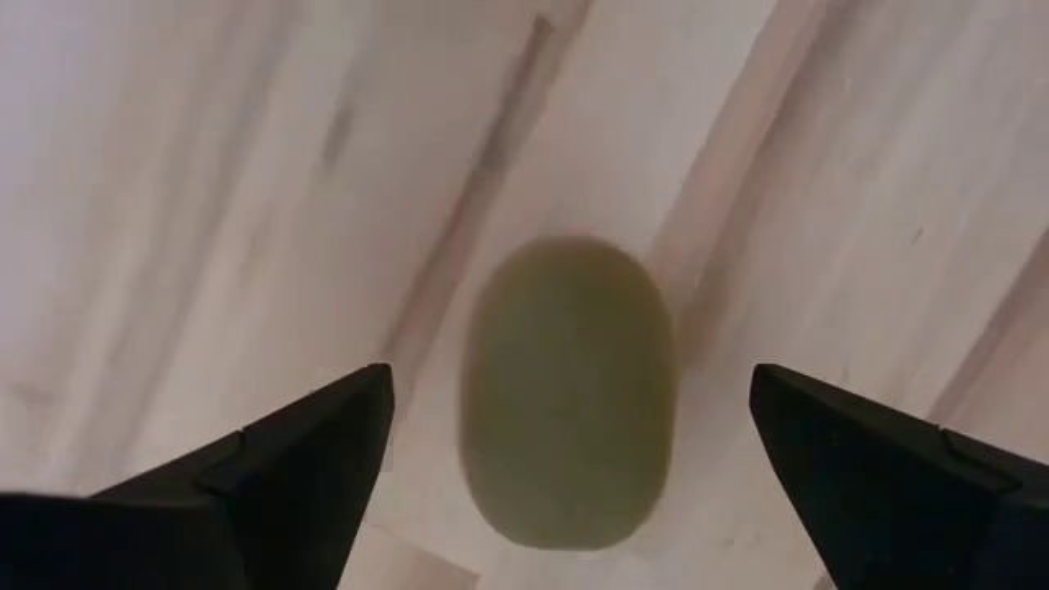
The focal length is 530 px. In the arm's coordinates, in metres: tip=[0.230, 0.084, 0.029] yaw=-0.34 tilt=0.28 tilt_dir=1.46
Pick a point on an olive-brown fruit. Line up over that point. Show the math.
Olive-brown fruit: at (569, 394)
Going straight down, the gripper lands at: (577, 388)
Offset right in the picture ~ -0.002 m
Offset up in the picture ~ -0.002 m
Picture right, in the arm's axes = (cos(yaw), sin(yaw)) = (cos(-0.34), sin(-0.34)) = (0.943, -0.333)
Picture up, in the arm's axes = (-sin(yaw), cos(yaw)) = (0.333, 0.943)
Move = offset right * picture right + offset up * picture up = -0.002 * (0.943, -0.333) + (-0.002) * (0.333, 0.943) = (-0.003, -0.001) m
Goal = tip + move = (0.230, 0.084) + (-0.003, -0.001) = (0.227, 0.083) m
Distance to move = sqrt((-0.003)**2 + (-0.001)**2) = 0.003 m
Lined up already (within 0.02 m)? 0.003 < 0.02, so yes
